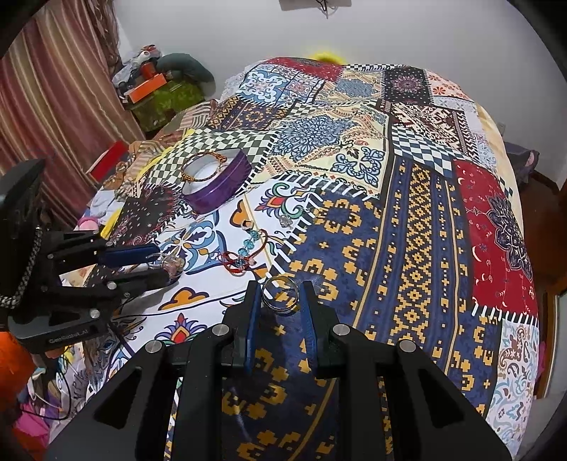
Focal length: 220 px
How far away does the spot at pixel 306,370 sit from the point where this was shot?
Measured from the camera, the spot at pixel 306,370 is 10.2 centimetres away.
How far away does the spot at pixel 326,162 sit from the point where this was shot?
Measured from the camera, the spot at pixel 326,162 is 21.8 centimetres away.
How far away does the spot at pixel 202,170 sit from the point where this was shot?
Measured from the camera, the spot at pixel 202,170 is 29.3 centimetres away.
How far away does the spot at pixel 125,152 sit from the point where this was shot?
Measured from the camera, the spot at pixel 125,152 is 99.3 centimetres away.
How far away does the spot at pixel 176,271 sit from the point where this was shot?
Measured from the camera, the spot at pixel 176,271 is 17.2 centimetres away.
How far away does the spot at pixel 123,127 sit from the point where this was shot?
Measured from the camera, the spot at pixel 123,127 is 132.4 centimetres away.
